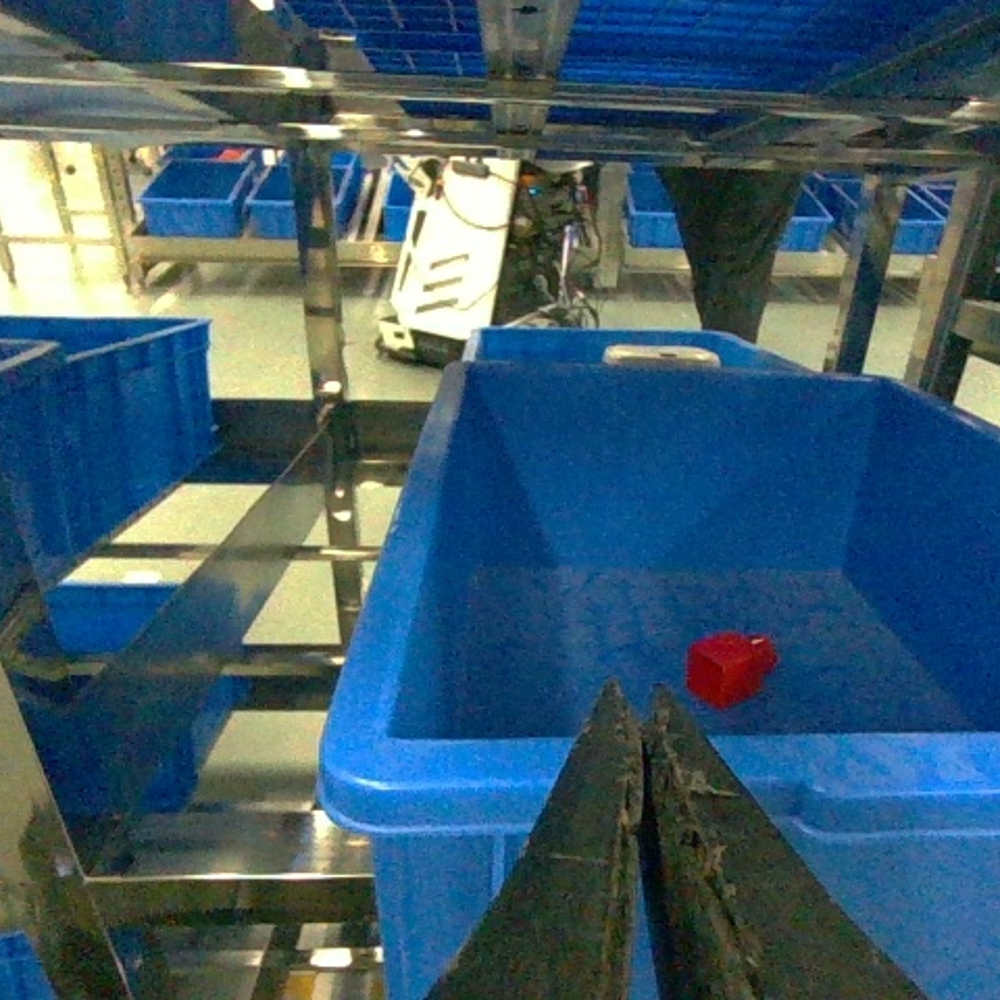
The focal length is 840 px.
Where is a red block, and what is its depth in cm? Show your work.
Position in the image: (730, 667)
Opposite edges: (729, 706), (735, 633)
Size in pixels = √((735 - 729)² + (706 - 633)²) = 73 px
Physical size ≈ 4.6 cm
Distance = focal length · physical size / size in pixels = 840 · 4.6 / 73 = 52.9 cm
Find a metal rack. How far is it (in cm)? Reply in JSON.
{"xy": [57, 880], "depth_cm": 38.1}
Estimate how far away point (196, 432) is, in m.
0.998
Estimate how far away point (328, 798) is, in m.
0.199
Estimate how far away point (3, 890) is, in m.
0.380
